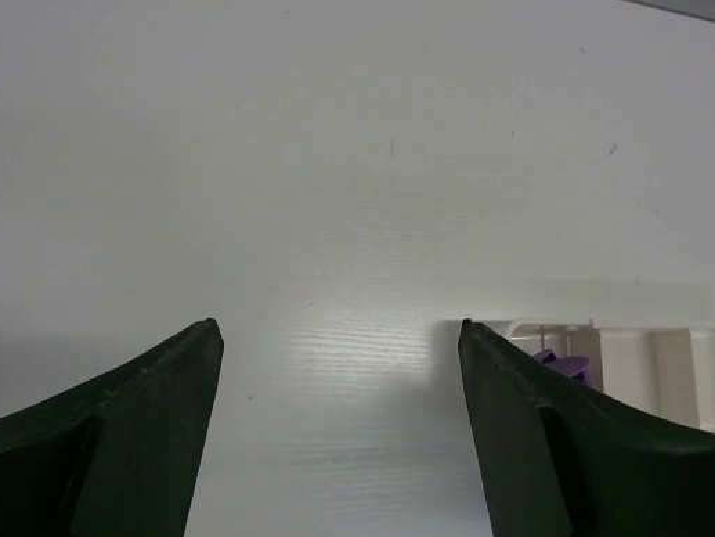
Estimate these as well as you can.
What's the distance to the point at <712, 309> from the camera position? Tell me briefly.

The point at <712, 309> lies at roughly 0.478 metres from the camera.

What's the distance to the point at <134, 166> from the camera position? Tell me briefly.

The point at <134, 166> lies at roughly 0.355 metres from the camera.

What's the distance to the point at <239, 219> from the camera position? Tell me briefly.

The point at <239, 219> lies at roughly 0.369 metres from the camera.

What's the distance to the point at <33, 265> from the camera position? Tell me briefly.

The point at <33, 265> lies at roughly 0.329 metres from the camera.

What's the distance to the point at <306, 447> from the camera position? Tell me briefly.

The point at <306, 447> lies at roughly 0.360 metres from the camera.

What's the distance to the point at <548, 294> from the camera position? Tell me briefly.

The point at <548, 294> lies at roughly 0.431 metres from the camera.

